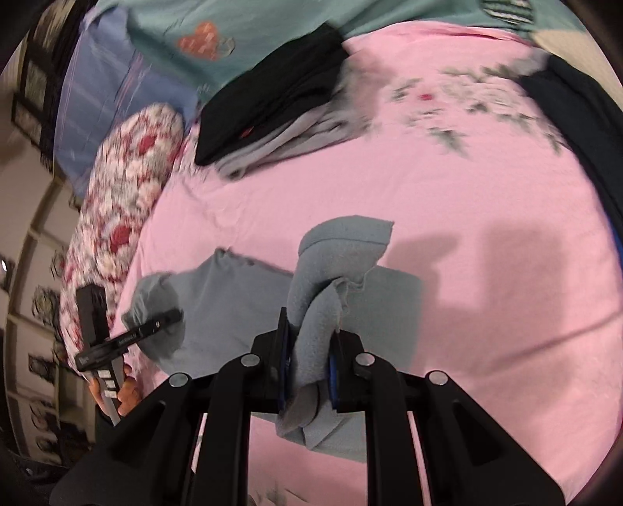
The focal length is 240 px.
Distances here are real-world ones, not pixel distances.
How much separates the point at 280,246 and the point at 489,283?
221mm

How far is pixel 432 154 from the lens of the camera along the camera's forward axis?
0.741 ft

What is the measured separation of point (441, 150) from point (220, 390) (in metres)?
0.29

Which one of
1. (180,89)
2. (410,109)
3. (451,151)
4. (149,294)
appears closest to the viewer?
(451,151)

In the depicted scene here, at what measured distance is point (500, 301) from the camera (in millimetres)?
143

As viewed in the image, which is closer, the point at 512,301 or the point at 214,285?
the point at 512,301

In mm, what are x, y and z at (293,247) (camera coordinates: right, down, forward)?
(-17, -7, 267)

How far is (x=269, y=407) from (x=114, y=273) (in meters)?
0.63

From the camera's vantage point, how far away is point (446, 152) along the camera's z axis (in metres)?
0.22

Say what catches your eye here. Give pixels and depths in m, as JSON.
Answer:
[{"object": "floral pillow", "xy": [120, 186], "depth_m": 0.496}, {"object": "pants", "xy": [331, 268], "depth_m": 0.095}]

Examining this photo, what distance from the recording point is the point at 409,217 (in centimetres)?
21.5

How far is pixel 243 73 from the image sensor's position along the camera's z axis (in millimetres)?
315

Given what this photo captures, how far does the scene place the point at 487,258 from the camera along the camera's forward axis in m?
0.16

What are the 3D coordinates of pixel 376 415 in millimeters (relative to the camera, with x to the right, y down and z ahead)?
(18, 43, 51)

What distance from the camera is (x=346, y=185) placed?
0.27m

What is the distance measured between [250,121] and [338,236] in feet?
0.86

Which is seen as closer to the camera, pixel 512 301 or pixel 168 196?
pixel 512 301

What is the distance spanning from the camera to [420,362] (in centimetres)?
15.6
